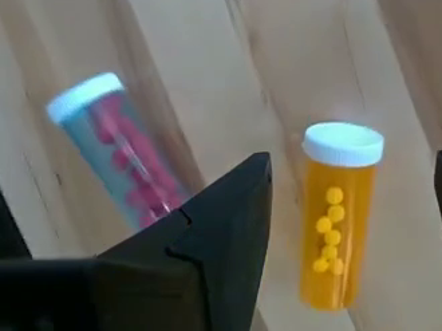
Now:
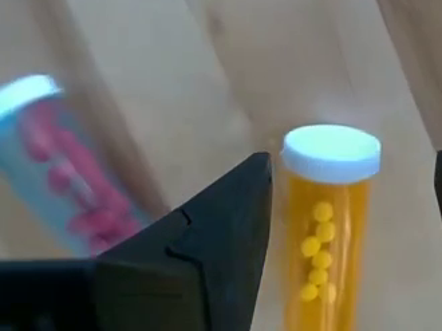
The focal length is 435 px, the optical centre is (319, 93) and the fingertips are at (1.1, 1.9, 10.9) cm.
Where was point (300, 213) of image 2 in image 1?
[315, 195]
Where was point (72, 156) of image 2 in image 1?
[132, 140]
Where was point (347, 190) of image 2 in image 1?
[355, 176]
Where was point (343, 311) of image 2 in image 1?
[347, 281]
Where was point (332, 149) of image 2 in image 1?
[344, 140]
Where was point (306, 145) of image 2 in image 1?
[322, 137]
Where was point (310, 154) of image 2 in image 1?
[326, 145]
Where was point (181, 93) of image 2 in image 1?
[222, 92]
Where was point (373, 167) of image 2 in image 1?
[378, 156]
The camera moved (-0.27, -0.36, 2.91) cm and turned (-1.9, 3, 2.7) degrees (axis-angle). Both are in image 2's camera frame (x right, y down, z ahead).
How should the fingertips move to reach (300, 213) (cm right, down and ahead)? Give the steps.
Match in image 1: (315, 195)
Lens distortion: small
With the camera's turn undone = (315, 195) rotated by (1.9, -3, -2.7) degrees = (297, 181)
Shift in y = 181 − 213 = -32 px
Pixels from centre = 181 − 93 = 88 px
Depth = (focal length × move down − pixels from centre × move ahead) ÷ shift = (435 × (-0.36) − 88 × 2.91) ÷ (-32) = (-156.6 − 256.08) ÷ (-32) = -412.68 ÷ (-32) = 12.9 cm
Right of the camera = (x − centre x) × depth ÷ focal length = (300 − 319) × 12.9 ÷ 435 = -0.6 cm
Down from the camera = (y − centre y) × depth ÷ focal length = (213 − 93) × 12.9 ÷ 435 = 3.6 cm
From the fingertips = (right, down, depth) − fingertips = (-0.6, 3.6, 12.9) − (1.1, 1.9, 10.9) = (-1.7, 1.7, 2.0) cm
If I closed now, would that point be between the fingertips? no
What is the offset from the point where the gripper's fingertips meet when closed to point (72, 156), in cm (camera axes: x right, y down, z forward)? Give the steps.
Match in image 1: (132, 140)
Lens distortion: small
With the camera's turn undone = (132, 140) rotated by (1.9, -3, -2.7) degrees = (107, 136)
Shift in x = 107 − 72 = 35 px
Pixels from centre = 107 − 319 = -212 px
Depth = (focal length × move right − pixels from centre × move ahead) ÷ shift = (435 × (-0.27) − (-212) × 2.91) ÷ 35 = (-117.45 − (-616.92)) ÷ 35 = 499.47 ÷ 35 = 14.3 cm
Right of the camera = (x − centre x) × depth ÷ focal length = (72 − 319) × 14.3 ÷ 435 = -8.1 cm
Down from the camera = (y − centre y) × depth ÷ focal length = (156 − 93) × 14.3 ÷ 435 = 2.1 cm
From the fingertips = (right, down, depth) − fingertips = (-8.1, 2.1, 14.3) − (1.1, 1.9, 10.9) = (-9.2, 0.2, 3.4) cm
If I closed now, would that point be between the fingertips? no
